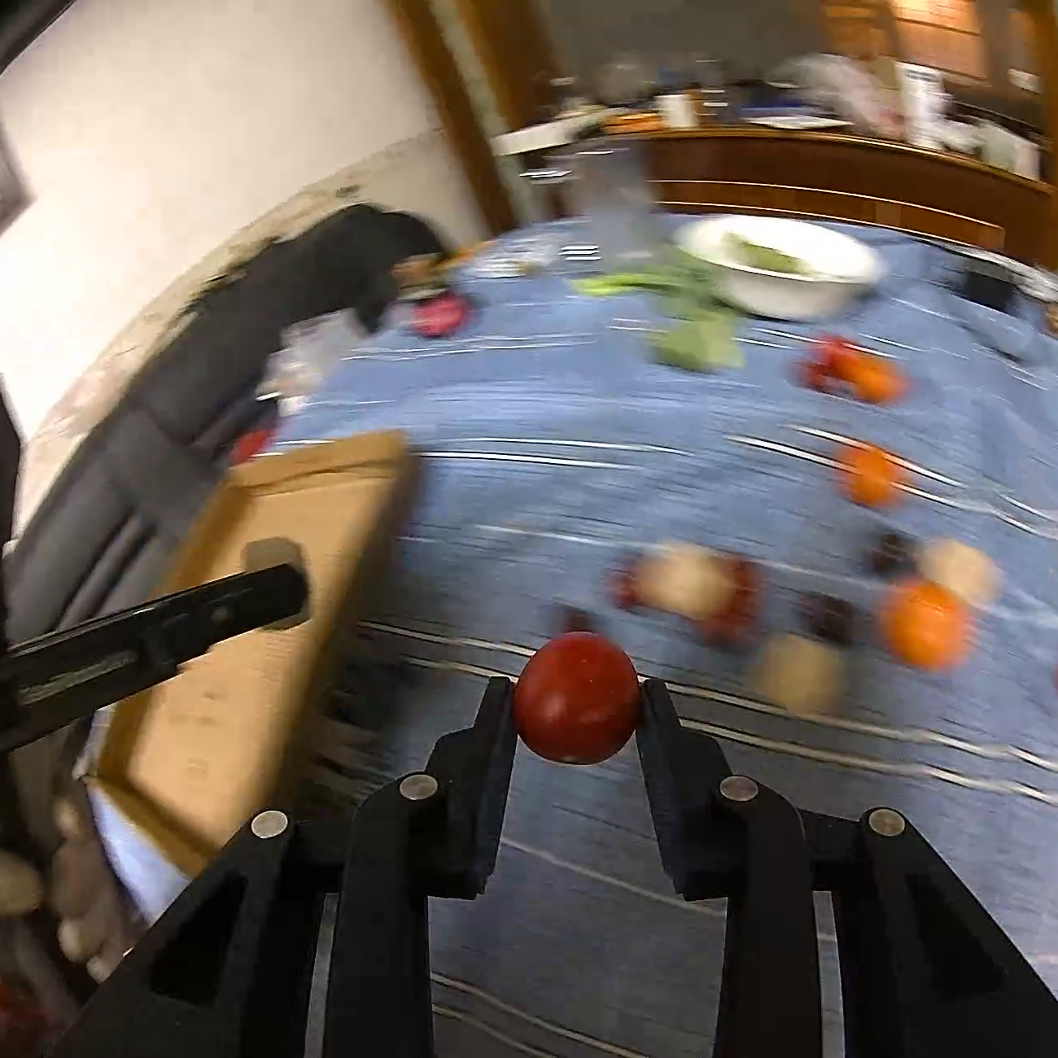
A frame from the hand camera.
Q: Let's figure out how wide the tomato is.
[A] 5.4 centimetres
[B] 3.0 centimetres
[C] 10.1 centimetres
A: [B]
Q: What's the depth of the tomato in this frame?
[A] 5.4 centimetres
[B] 2.7 centimetres
[C] 1.4 centimetres
[D] 10.6 centimetres
A: [D]
